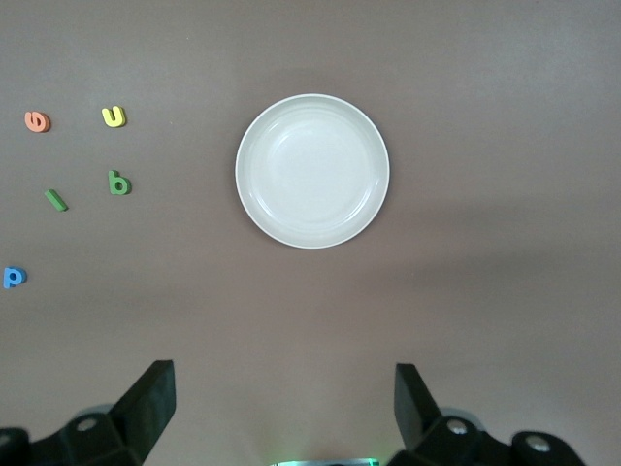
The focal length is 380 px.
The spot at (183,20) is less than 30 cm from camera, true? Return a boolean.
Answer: false
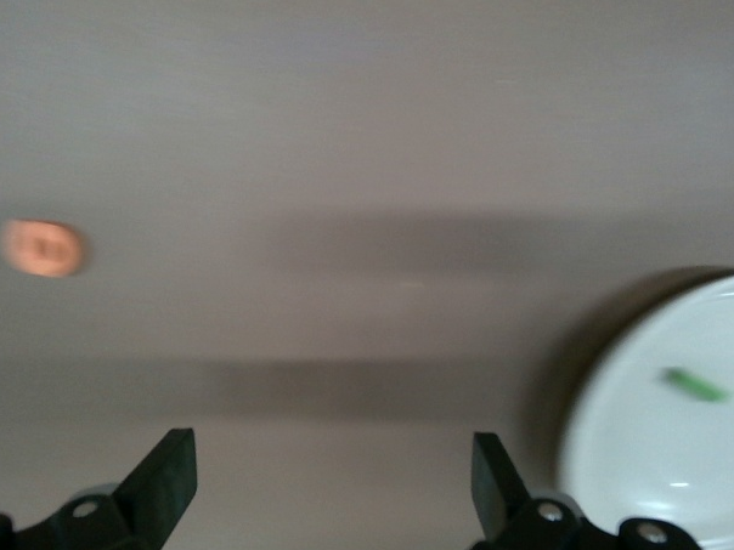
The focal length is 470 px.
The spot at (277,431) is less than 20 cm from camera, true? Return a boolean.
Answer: false
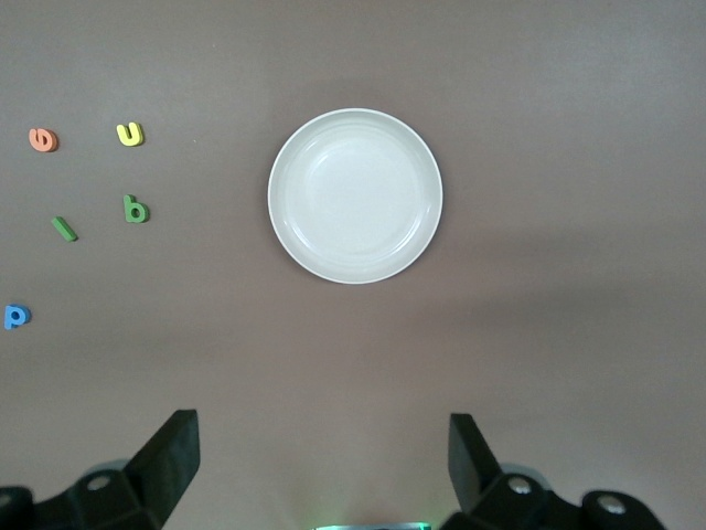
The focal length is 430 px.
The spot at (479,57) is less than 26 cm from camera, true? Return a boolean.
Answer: false
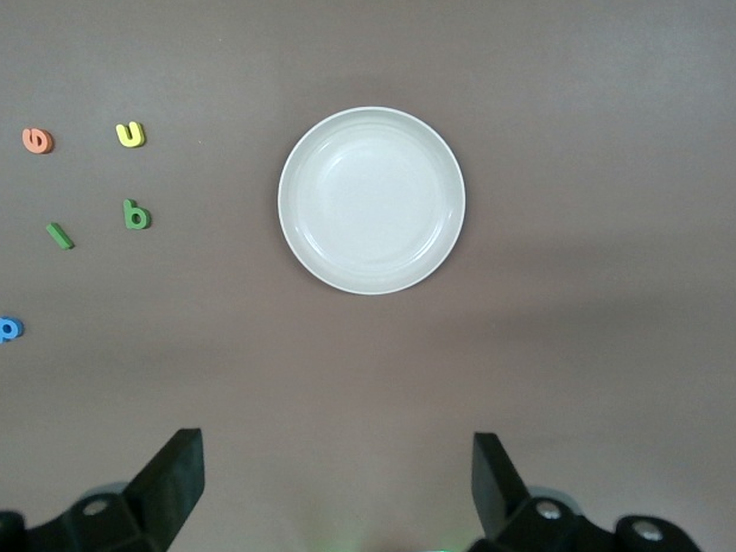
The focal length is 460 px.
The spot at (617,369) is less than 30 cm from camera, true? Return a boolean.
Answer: false
